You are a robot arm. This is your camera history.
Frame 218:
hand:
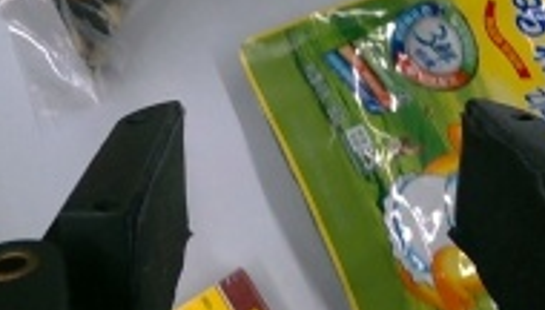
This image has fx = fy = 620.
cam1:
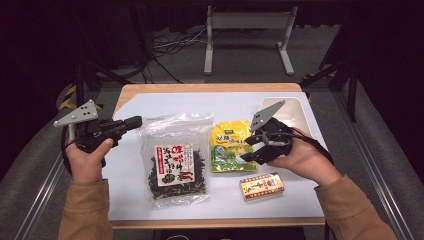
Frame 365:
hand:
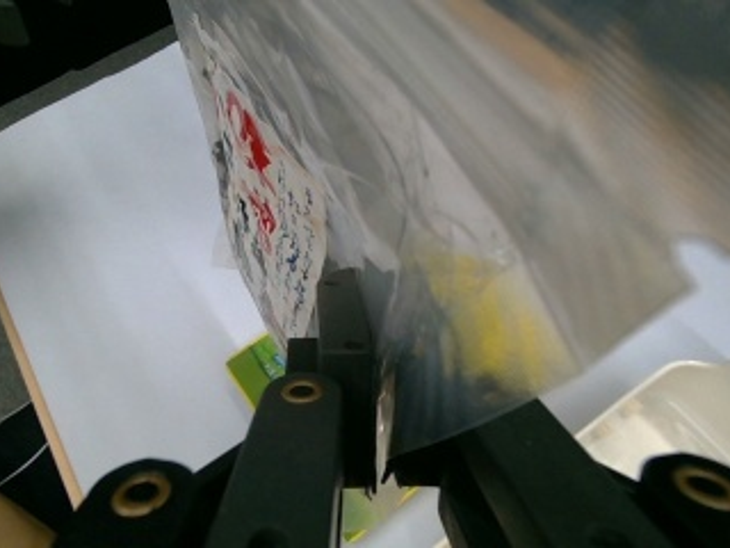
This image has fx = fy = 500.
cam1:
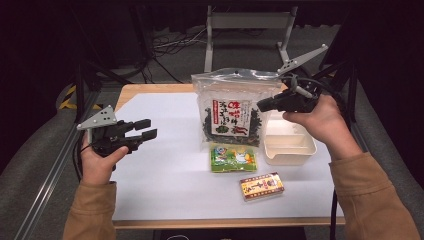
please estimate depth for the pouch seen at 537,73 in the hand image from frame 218 0.271 m, roughly.
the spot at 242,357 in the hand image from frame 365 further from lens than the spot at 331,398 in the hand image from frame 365 Yes.
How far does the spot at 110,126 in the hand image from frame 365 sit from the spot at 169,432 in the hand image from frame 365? ~0.320 m
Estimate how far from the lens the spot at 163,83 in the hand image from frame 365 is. About 0.509 m from the camera.
